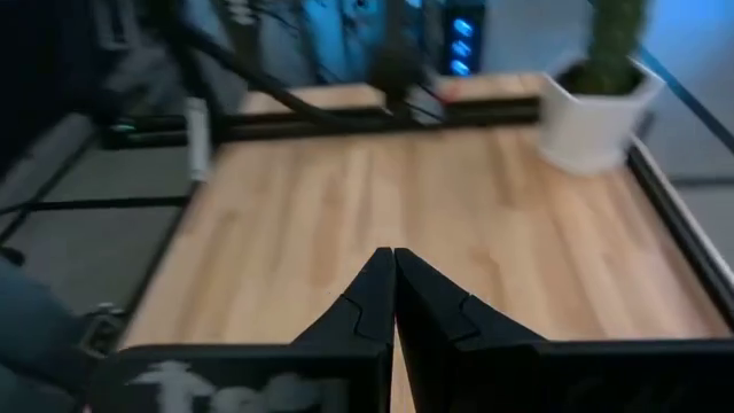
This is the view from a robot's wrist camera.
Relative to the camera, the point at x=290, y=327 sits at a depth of 47.1 centimeters.
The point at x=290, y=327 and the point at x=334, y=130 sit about 40.3 centimeters from each other.
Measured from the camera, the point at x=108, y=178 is 214.3 centimeters away.
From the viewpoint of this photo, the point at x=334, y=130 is 73.6 centimeters away.
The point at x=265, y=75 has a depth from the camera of 66.8 centimeters.
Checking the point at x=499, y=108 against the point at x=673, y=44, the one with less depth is the point at x=499, y=108.
